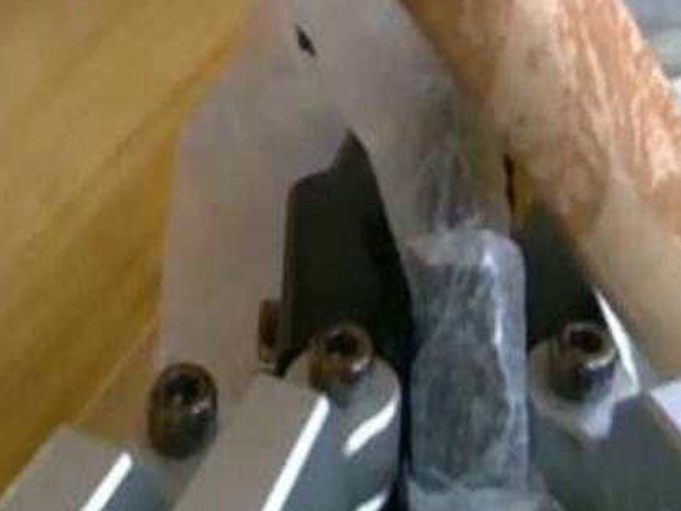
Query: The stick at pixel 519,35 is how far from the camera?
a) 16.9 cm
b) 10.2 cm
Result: b) 10.2 cm
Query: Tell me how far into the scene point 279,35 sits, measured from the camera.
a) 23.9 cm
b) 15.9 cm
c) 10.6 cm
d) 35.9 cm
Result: b) 15.9 cm
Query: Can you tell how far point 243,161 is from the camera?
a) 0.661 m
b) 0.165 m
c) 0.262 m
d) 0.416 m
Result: b) 0.165 m
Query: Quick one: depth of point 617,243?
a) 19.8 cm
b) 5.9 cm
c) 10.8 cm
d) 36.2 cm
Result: c) 10.8 cm
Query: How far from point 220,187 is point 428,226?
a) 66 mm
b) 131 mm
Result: a) 66 mm
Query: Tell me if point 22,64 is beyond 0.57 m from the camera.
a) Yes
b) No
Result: b) No
